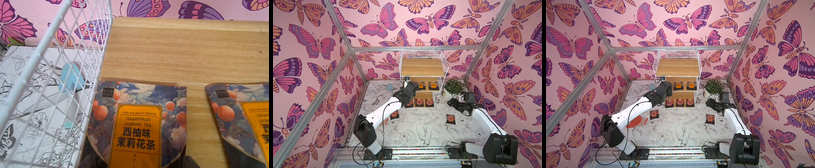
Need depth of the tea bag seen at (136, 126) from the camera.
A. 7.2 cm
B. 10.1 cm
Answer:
B
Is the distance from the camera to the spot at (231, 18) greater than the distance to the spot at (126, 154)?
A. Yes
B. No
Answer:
A
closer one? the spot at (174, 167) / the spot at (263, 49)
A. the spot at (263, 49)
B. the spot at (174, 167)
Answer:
B
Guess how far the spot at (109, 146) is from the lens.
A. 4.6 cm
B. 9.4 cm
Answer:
B
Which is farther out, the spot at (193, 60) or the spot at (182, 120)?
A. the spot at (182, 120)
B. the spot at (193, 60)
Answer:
B
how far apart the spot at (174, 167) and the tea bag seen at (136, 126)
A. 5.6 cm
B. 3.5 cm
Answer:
B
